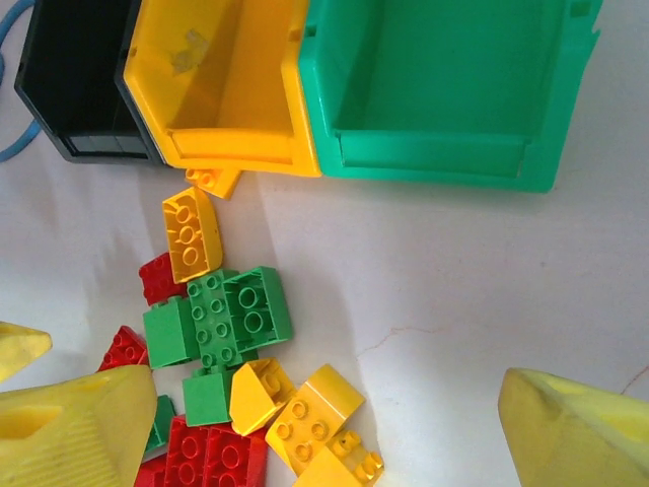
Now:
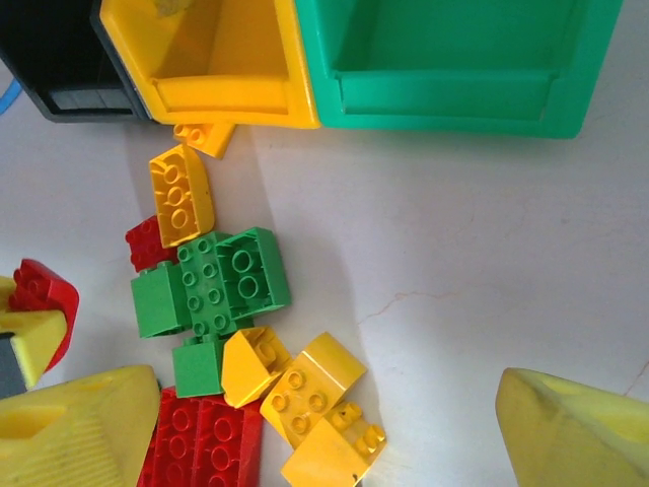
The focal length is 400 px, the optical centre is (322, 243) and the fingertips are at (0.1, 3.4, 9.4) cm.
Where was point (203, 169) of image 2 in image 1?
[212, 211]
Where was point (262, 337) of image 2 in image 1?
[267, 368]
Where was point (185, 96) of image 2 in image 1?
[197, 146]
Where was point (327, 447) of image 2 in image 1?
[328, 474]
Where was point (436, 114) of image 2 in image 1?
[425, 169]
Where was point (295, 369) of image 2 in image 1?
[299, 400]
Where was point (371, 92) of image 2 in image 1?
[367, 149]
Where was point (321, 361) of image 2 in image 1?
[323, 392]
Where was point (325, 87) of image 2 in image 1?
[326, 143]
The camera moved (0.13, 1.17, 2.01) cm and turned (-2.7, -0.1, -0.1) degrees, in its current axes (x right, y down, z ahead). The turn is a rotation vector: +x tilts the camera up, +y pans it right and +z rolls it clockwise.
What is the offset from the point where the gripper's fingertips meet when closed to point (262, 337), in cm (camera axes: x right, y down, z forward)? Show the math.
Same point in image 1: (267, 368)
Lens distortion: small, but the parallax is too slight for a reliable depth
Depth ≈ 23.5 cm
Right of the camera = (x - centre x) × depth / focal length = (262 - 322) × 23.5 / 400 = -3.5 cm
Down from the camera = (y - centre y) × depth / focal length = (337 - 243) × 23.5 / 400 = 5.5 cm
From the fingertips = (right, down, depth) - fingertips = (-3.5, 5.5, 23.5) - (0.1, 3.4, 9.4) = (-3.6, 2.1, 14.1) cm
Would closing now pinch that exact spot? no
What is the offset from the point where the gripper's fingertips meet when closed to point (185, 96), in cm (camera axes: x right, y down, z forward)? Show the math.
Same point in image 1: (197, 146)
Lens distortion: small
Without the rotation = (197, 146) rotated by (2.7, 0.1, 0.1) degrees = (196, 126)
Shift in y = 126 - 96 = 30 px
Pixels from centre = 126 - 243 = -117 px
Depth = (focal length × move down - pixels from centre × move ahead) / shift = (400 × 1.17 - (-117) × 2.01) / 30 = (468 - (-235.17)) / 30 = 703.17 / 30 = 23.4 cm
Right of the camera = (x - centre x) × depth / focal length = (185 - 322) × 23.4 / 400 = -8.0 cm
Down from the camera = (y - centre y) × depth / focal length = (96 - 243) × 23.4 / 400 = -8.6 cm
From the fingertips = (right, down, depth) - fingertips = (-8.0, -8.6, 23.4) - (0.1, 3.4, 9.4) = (-8.1, -12.0, 14.0) cm
Would closing now pinch that exact spot? no
